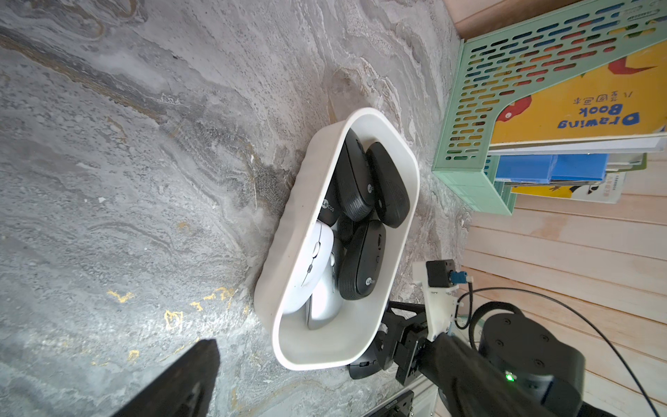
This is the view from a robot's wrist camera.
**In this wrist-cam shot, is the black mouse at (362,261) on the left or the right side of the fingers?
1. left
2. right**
2. right

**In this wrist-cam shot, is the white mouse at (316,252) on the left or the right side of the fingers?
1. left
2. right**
1. left

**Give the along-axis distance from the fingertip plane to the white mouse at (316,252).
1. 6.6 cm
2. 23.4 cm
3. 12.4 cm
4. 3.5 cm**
3. 12.4 cm

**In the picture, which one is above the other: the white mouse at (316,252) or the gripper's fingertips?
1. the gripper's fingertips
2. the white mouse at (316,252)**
2. the white mouse at (316,252)

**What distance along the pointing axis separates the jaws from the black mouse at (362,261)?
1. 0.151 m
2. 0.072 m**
1. 0.151 m

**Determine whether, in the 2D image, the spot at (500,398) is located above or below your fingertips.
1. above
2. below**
2. below

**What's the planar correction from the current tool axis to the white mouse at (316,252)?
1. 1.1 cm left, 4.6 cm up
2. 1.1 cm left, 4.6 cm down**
2. 1.1 cm left, 4.6 cm down

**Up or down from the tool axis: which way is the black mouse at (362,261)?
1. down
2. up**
1. down

